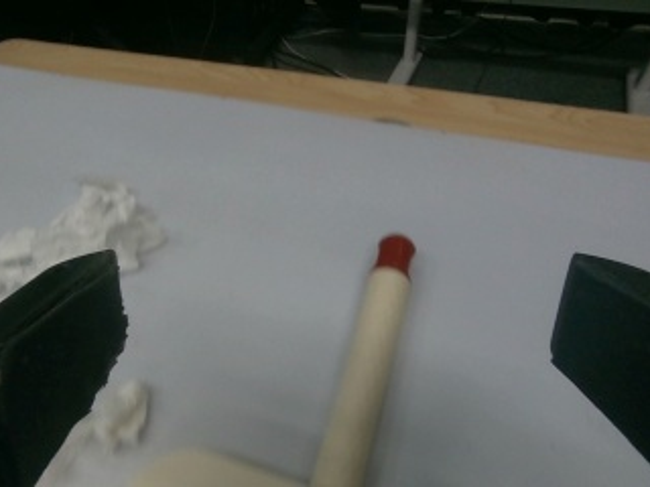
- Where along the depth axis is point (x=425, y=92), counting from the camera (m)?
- Maybe 0.441 metres.
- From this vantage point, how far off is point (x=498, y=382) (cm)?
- Maybe 22.1 centimetres.
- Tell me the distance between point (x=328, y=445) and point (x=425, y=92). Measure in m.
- 0.355 metres
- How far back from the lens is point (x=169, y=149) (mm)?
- Estimated at 356 millimetres.
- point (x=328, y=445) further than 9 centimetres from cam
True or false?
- True
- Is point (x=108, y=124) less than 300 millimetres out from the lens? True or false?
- False
